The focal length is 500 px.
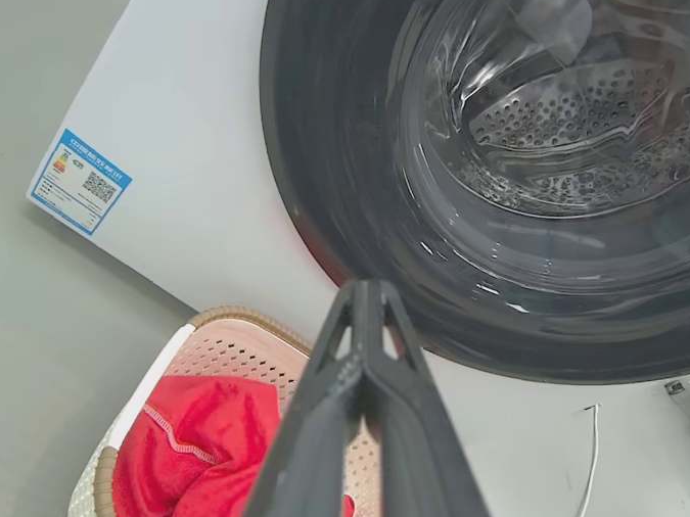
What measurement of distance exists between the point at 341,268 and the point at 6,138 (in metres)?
0.425

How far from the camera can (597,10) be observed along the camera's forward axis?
336 mm

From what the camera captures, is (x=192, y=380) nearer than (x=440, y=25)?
No

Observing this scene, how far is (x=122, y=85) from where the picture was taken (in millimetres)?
409

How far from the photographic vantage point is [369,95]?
0.367 metres

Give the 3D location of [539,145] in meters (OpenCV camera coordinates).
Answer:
(0.163, -0.095, 0.415)

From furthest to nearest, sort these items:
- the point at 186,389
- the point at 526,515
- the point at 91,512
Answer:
the point at 526,515, the point at 186,389, the point at 91,512

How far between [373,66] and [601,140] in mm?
196

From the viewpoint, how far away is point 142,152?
445 mm

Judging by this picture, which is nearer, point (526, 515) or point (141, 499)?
point (141, 499)

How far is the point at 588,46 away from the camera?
35.6 cm

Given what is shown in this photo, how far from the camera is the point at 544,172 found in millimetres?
428

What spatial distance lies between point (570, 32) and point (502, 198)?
0.142 metres

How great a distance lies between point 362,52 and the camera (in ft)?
1.133

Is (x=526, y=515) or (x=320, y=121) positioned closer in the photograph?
(x=320, y=121)

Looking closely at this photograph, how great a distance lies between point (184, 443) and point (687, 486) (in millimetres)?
1895

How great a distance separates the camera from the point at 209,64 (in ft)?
1.253

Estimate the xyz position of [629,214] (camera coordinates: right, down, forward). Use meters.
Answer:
(0.248, -0.039, 0.425)

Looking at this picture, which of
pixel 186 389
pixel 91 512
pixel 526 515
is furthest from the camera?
pixel 526 515

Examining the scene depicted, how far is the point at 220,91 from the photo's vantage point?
393mm

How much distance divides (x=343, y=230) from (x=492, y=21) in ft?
0.622

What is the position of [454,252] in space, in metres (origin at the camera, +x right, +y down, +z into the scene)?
(0.098, -0.005, 0.441)

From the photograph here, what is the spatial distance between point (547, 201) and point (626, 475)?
49.15 inches
